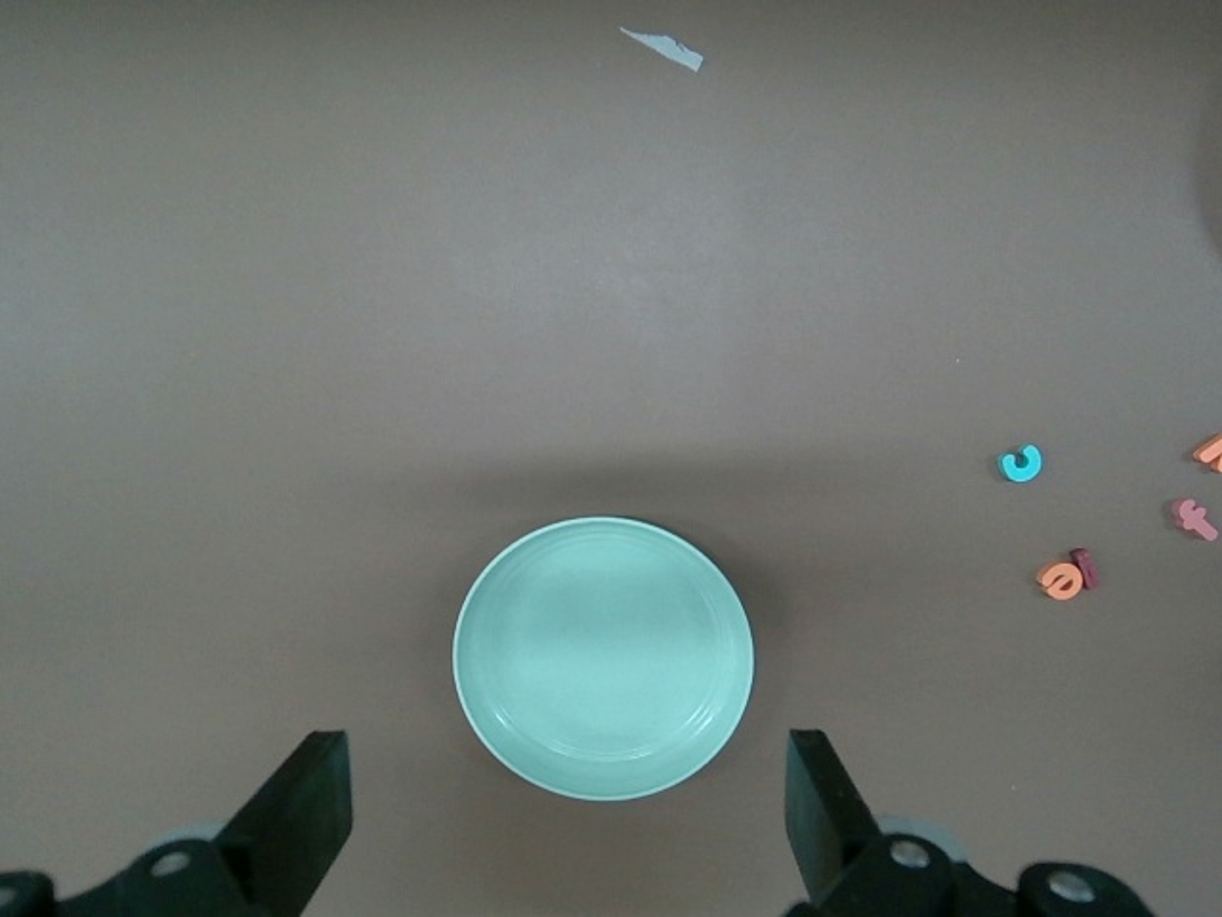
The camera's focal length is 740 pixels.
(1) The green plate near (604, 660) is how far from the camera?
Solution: 50.7 centimeters
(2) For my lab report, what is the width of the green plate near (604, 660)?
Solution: 19.5 centimeters
